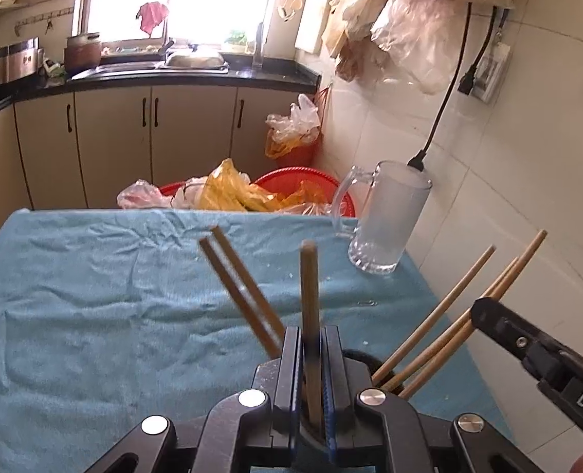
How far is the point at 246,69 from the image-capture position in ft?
4.405

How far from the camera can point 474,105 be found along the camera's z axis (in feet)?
1.531

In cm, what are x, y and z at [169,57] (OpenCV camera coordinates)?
(-57.1, -83.0, 121.7)

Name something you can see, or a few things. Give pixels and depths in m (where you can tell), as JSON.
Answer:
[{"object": "wooden chopstick", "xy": [308, 287], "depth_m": 0.114}, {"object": "blue cloth", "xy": [84, 323], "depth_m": 0.287}, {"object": "glass mug", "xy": [387, 220]}, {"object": "grey cup", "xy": [361, 360]}, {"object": "tiled wall", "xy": [572, 169], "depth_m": 0.293}]

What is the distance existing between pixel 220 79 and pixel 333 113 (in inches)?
19.42

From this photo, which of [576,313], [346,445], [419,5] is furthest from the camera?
[419,5]

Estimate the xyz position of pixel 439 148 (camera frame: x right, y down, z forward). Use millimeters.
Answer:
(295, -181, 569)

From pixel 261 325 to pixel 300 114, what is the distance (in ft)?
3.413

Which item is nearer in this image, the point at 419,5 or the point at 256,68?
the point at 419,5

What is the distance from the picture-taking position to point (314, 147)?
48.39 inches

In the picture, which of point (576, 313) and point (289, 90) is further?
point (289, 90)

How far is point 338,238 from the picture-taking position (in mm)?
502

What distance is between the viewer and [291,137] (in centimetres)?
113.8

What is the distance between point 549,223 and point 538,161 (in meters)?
0.094

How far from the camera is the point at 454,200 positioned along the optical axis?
535 millimetres

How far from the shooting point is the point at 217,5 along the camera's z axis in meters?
1.390

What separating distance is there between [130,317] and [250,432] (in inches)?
11.70

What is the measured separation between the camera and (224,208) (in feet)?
2.461
